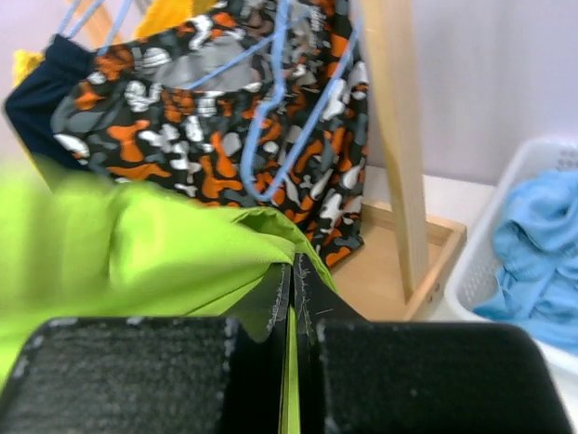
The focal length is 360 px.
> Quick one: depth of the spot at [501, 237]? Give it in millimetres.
476 millimetres
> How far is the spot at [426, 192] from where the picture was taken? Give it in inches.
25.2 inches
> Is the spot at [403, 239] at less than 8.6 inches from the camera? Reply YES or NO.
NO
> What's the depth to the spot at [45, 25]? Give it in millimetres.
714 millimetres
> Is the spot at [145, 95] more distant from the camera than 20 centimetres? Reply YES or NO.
YES
